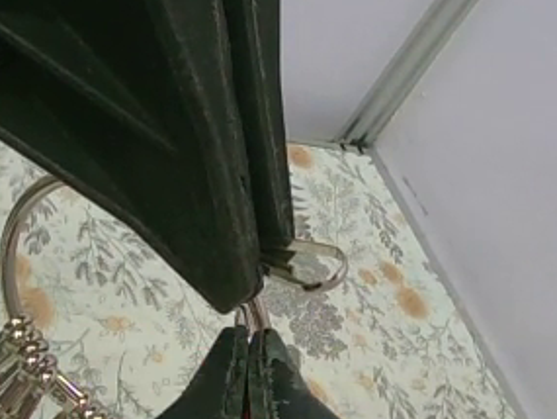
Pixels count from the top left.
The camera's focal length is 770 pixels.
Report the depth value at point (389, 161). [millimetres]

approximately 988 millimetres

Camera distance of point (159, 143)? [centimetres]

approximately 15.1 centimetres

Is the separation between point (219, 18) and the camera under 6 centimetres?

nope

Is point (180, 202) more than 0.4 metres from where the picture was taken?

nope

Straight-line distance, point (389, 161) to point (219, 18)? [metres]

approximately 0.862 metres

